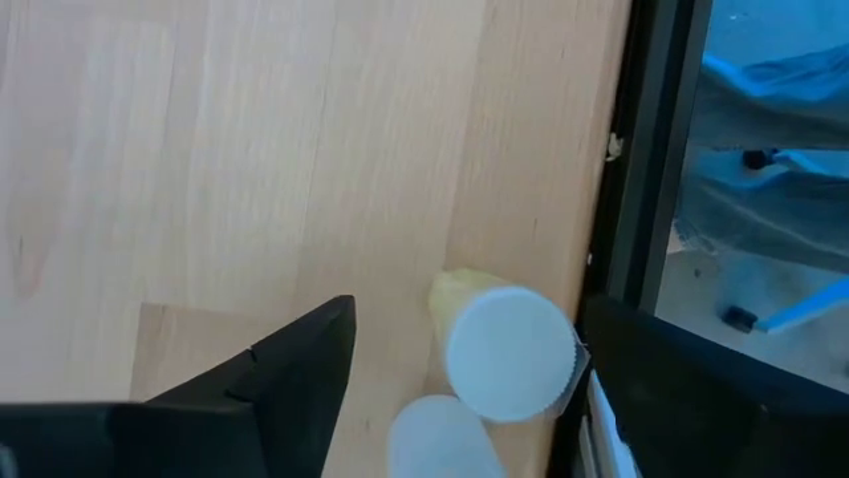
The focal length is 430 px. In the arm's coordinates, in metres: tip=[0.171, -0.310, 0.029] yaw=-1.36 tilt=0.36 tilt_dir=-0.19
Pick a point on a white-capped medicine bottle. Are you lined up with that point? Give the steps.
White-capped medicine bottle: pixel (511, 351)
Spot straight below the gripper: (468, 318)
Gap right in the image ~ 0.003 m
Gap up in the image ~ -0.003 m
Image right, in the arm's axes = (cos(yaw), sin(yaw)) = (cos(-1.36), sin(-1.36)) = (0.209, -0.978)
Image up, in the arm's axes = (-sin(yaw), cos(yaw)) = (0.978, 0.209)
Move = gap right * image right + gap up * image up = 0.003 * (0.209, -0.978) + (-0.003) * (0.978, 0.209) = (-0.002, -0.004) m
Goal = tip + move = (0.171, -0.310) + (-0.002, -0.004) = (0.169, -0.314) m
Distance to move = sqrt((-0.002)**2 + (-0.004)**2) = 0.004 m
Lined up (within 0.02 m)? 0.004 < 0.02, so yes
